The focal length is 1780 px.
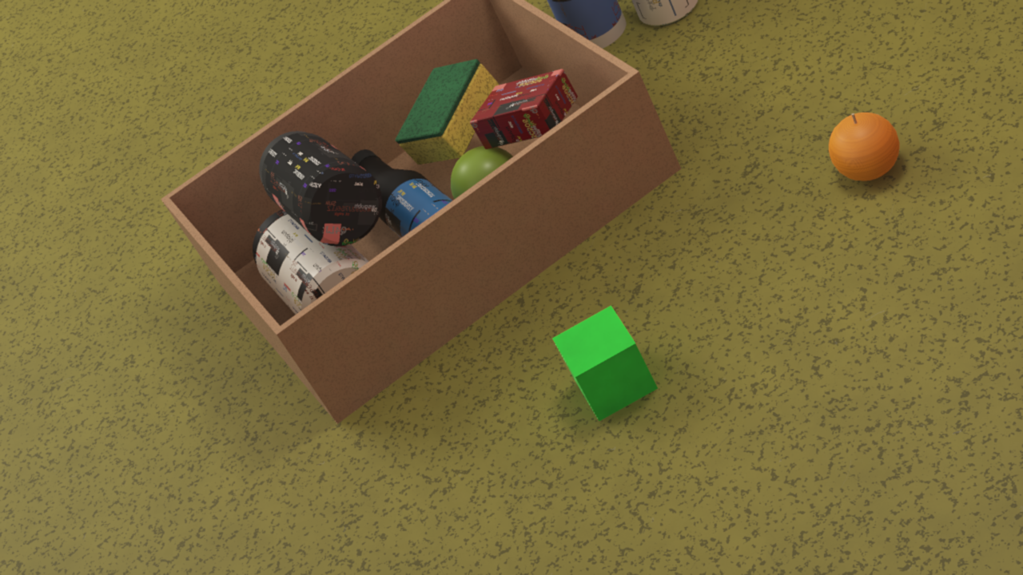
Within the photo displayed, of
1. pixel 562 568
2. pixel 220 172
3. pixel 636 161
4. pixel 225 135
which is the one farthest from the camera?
pixel 225 135

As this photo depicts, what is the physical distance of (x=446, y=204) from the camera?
1678 mm

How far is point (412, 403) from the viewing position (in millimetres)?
1585

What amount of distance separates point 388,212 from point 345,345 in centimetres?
19.3

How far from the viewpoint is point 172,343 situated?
1.790 m

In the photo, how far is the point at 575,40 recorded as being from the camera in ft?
5.501

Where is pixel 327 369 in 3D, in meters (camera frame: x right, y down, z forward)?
(-0.163, 0.072, 1.573)

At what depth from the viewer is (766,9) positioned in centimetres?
180.3

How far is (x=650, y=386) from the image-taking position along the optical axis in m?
1.475

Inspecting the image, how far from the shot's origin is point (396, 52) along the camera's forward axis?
1.811 meters

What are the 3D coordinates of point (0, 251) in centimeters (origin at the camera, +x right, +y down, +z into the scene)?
(-58.8, -4.2, 204.9)

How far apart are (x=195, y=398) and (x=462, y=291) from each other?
0.298 meters

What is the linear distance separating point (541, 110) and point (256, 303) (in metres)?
0.314

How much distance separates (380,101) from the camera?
182.6cm

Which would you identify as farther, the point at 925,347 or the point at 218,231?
the point at 218,231

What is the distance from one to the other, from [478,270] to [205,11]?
829 mm

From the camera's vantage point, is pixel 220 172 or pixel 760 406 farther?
pixel 220 172
